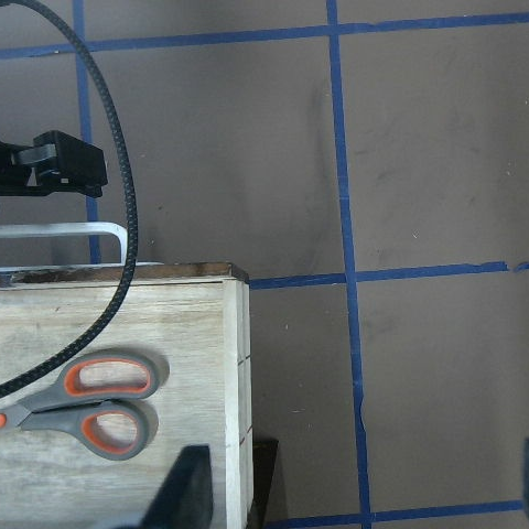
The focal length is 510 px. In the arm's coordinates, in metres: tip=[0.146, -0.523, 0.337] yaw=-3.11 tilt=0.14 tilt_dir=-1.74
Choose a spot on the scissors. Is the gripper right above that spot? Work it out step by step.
Scissors: pixel (94, 410)
Going straight down, the gripper lands at: (331, 335)
Error right in the picture ≈ -0.176 m
Error up in the picture ≈ -0.036 m
Picture right, in the arm's axes = (cos(yaw), sin(yaw)) = (cos(-3.11), sin(-3.11)) = (-1.000, -0.032)
Picture up, in the arm's axes = (-sin(yaw), cos(yaw)) = (0.032, -1.000)
Move = error right · picture right + error up · picture up = -0.176 · (-1.000, -0.032) + (-0.036) · (0.032, -1.000) = (0.175, 0.042) m
Target = tip + move = (0.146, -0.523) + (0.175, 0.042) = (0.321, -0.481) m
Distance to move = √(0.175² + 0.042²) = 0.180 m
Lined up (within 0.02 m)? 0.180 ≥ 0.02, so no
